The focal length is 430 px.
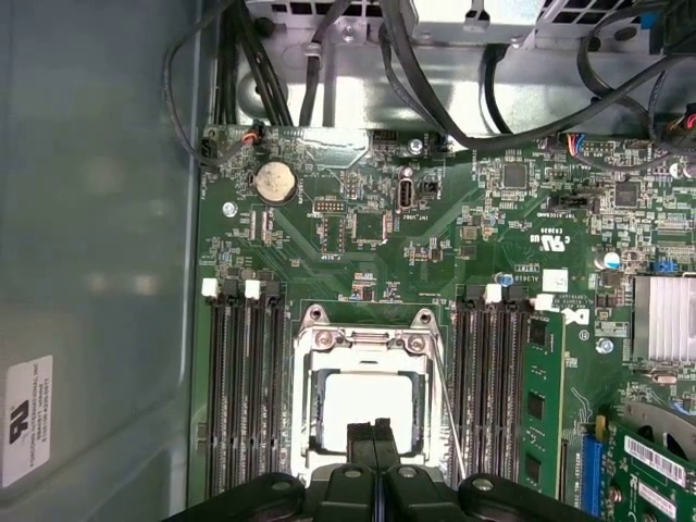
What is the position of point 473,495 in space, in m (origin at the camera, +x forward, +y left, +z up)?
(0.097, -0.029, -0.052)

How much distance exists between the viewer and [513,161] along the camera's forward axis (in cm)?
22.2

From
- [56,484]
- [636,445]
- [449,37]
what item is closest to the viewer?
[56,484]

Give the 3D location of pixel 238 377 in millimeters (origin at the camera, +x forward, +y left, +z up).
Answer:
(216, 54, -56)

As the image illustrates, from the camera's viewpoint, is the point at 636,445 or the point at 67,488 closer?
the point at 67,488

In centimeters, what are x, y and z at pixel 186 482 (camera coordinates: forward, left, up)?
(22.0, 8.2, -11.1)

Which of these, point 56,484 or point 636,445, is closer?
point 56,484

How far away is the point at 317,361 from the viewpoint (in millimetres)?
213

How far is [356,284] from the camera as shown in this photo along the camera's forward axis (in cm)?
22.1

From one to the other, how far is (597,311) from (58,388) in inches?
9.19

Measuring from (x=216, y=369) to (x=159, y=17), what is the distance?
16.0 centimetres

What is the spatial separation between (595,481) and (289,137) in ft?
0.753

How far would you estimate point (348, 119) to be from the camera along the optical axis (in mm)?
237

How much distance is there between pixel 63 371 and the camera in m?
0.125

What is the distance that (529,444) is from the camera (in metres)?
0.206

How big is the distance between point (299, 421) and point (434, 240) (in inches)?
4.51

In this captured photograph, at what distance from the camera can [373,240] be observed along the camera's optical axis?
0.221 metres

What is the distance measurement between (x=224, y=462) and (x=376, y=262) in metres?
0.127

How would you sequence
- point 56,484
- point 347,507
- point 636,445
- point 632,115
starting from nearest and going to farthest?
point 347,507
point 56,484
point 636,445
point 632,115

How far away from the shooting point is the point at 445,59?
23.7 cm

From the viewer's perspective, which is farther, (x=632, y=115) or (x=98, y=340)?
(x=632, y=115)

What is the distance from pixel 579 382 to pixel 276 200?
17.9cm

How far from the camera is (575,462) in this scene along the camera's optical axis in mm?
218
